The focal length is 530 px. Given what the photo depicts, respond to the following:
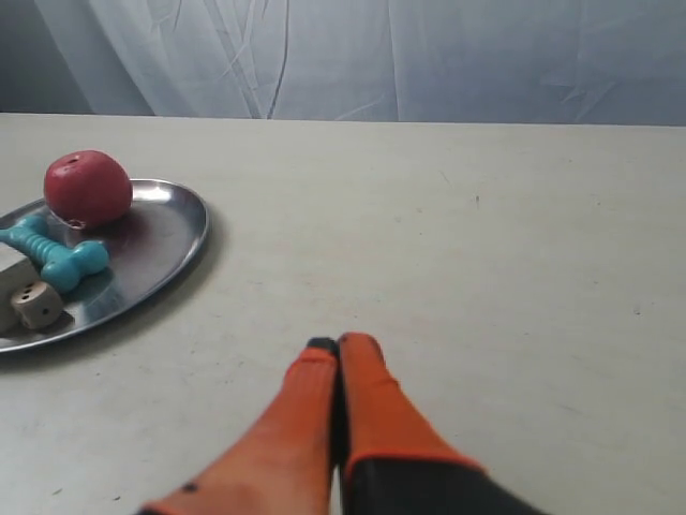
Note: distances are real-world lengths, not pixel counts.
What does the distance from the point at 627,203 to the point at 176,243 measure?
0.426 meters

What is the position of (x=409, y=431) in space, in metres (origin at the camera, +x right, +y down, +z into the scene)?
(0.010, 0.029, 0.078)

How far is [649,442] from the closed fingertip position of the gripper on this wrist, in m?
0.262

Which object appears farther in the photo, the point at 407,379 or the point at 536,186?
the point at 536,186

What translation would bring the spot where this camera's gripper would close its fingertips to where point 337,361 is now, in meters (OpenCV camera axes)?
(0.000, -0.008, -0.019)

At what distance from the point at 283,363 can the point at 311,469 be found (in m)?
0.319

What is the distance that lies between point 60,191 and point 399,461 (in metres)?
0.541

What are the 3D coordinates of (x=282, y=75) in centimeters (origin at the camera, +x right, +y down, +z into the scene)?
(-9.9, -26.6, 88.0)

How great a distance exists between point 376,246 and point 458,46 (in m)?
0.419

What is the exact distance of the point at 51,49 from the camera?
1.024 metres

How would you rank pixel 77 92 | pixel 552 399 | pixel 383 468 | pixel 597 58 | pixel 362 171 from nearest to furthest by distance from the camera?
pixel 383 468 → pixel 552 399 → pixel 362 171 → pixel 597 58 → pixel 77 92

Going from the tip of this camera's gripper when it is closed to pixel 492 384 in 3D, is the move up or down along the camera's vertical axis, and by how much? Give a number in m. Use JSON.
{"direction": "down", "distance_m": 0.064}

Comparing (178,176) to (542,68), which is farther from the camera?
(542,68)

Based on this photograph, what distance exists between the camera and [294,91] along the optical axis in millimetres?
890

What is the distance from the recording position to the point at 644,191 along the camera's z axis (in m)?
0.500

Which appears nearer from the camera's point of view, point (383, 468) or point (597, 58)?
point (383, 468)

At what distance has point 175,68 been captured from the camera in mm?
944

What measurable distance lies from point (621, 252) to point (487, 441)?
0.215 meters

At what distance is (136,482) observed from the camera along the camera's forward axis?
12.47 inches

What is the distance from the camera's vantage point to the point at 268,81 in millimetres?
895

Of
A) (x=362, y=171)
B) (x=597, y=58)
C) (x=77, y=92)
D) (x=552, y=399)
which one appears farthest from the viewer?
(x=77, y=92)

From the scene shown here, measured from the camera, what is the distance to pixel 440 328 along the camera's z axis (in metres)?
0.387

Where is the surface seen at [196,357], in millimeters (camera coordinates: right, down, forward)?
(-108, 90, 394)

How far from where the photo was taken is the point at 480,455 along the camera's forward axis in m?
0.304

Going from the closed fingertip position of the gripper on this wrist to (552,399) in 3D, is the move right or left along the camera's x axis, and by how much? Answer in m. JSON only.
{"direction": "right", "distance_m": 0.130}

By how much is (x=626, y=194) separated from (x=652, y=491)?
0.300 m

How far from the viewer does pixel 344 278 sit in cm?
44.8
